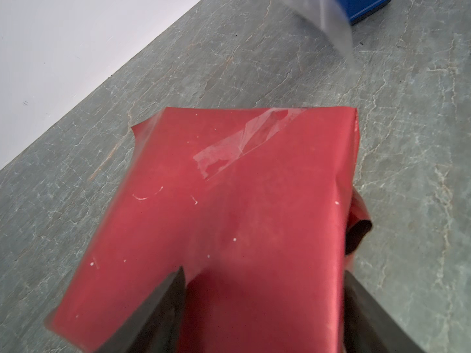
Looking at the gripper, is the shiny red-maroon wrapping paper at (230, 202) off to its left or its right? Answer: left
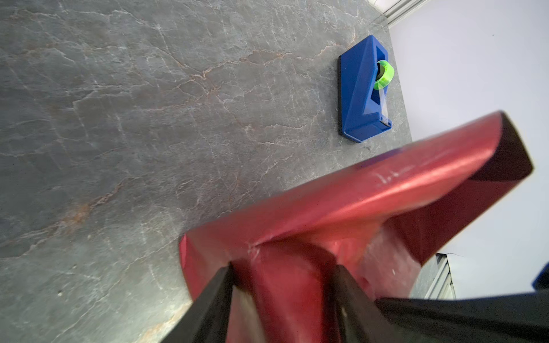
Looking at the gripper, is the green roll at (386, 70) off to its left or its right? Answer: right
